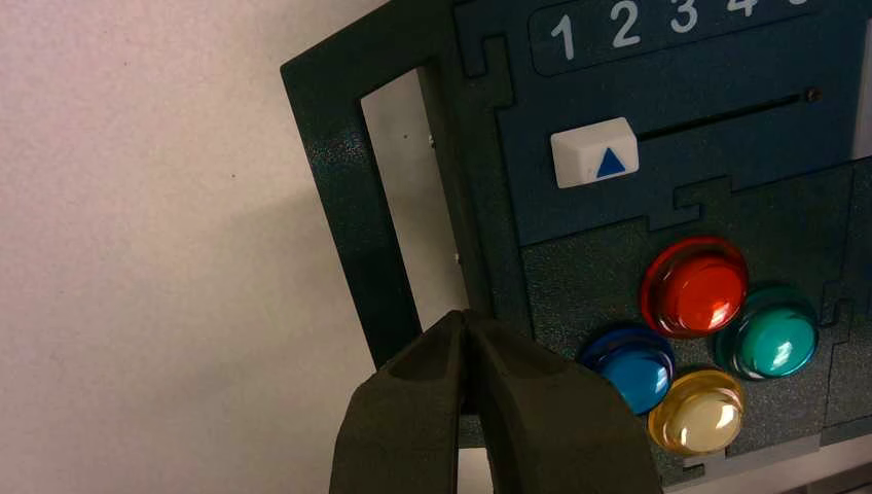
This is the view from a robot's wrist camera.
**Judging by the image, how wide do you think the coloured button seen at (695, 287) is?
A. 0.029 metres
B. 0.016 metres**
A.

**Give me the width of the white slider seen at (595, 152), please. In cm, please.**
1.4 centimetres.

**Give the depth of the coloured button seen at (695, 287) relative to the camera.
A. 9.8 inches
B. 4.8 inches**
B.

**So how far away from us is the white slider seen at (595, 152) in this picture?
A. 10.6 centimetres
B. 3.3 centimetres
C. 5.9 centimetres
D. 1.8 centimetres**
A.

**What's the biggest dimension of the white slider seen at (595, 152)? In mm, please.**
20 millimetres.

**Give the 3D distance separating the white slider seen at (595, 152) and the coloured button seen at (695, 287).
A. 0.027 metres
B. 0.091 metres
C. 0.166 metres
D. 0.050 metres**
D.

